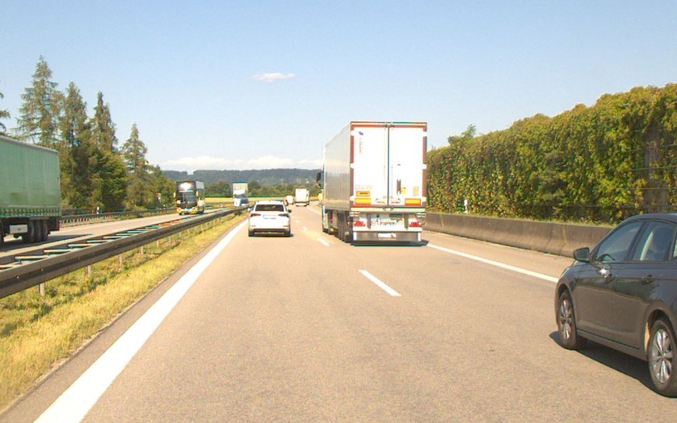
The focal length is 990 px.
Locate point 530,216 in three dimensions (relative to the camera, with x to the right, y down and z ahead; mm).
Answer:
(6455, 164, 33921)

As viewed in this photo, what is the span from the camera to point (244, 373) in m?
8.74

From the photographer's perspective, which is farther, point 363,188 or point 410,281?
point 363,188

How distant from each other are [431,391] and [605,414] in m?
1.51

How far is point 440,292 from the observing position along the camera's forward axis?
54.8ft

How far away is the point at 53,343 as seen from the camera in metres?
9.83

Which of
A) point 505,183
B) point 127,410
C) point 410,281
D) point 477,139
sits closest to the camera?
point 127,410

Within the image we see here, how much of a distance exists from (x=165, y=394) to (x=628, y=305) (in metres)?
4.04

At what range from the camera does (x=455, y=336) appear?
11.3 m

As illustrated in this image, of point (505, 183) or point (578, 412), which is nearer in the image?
point (578, 412)

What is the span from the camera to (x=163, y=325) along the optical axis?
1202 centimetres

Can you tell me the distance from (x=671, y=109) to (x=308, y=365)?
62.5ft

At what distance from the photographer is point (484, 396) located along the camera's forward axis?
7.84 meters

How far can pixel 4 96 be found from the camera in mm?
68777

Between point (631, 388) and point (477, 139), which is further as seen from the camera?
point (477, 139)

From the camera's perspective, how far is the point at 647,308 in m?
8.54

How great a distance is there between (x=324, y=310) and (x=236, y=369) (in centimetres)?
509

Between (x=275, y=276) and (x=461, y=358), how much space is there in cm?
1009

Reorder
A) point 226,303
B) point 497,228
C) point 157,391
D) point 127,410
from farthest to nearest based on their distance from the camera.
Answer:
point 497,228 > point 226,303 > point 157,391 > point 127,410

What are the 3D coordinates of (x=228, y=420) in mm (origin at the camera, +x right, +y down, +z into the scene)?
(-767, 1381, 6885)

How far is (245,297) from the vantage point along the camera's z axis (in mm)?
15598

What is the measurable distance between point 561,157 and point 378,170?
6.71 meters

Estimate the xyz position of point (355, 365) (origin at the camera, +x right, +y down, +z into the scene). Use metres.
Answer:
(0.16, 1.38, 9.37)
